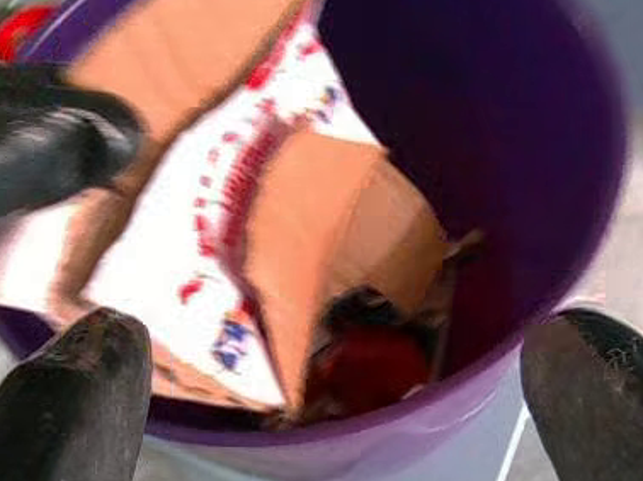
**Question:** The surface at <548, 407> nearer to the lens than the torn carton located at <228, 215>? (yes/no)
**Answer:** yes

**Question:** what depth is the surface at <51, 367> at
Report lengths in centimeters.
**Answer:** 7.4 cm

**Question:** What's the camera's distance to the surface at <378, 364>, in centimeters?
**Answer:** 42.2 cm

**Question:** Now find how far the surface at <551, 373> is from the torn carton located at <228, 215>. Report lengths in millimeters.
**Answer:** 211 mm

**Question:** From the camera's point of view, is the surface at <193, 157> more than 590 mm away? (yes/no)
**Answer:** no

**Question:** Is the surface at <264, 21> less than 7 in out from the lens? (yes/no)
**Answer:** no

